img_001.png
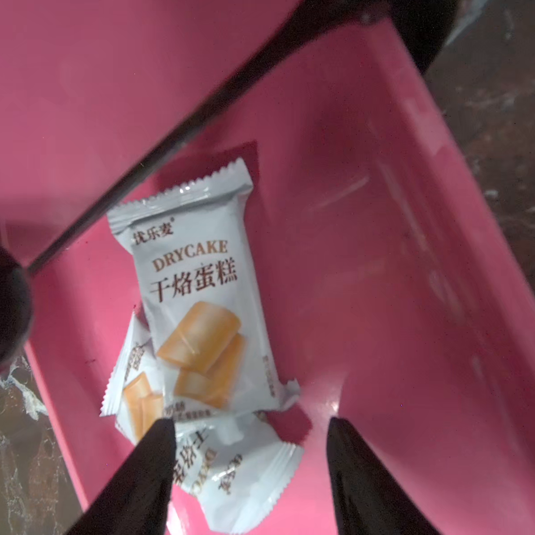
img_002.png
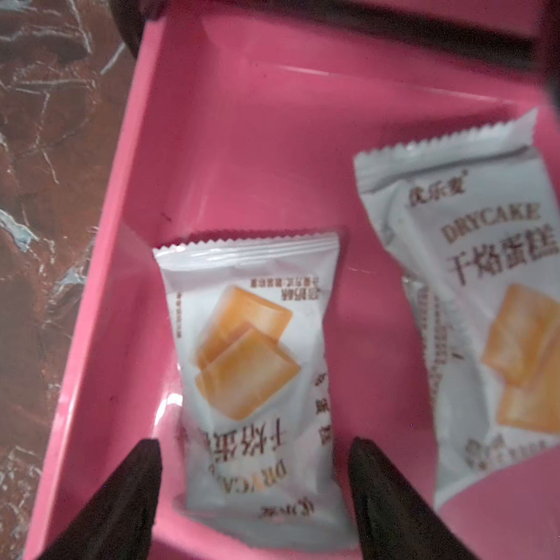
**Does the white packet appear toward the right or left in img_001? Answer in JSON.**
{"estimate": "left"}

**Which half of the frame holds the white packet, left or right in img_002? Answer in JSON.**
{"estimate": "right"}

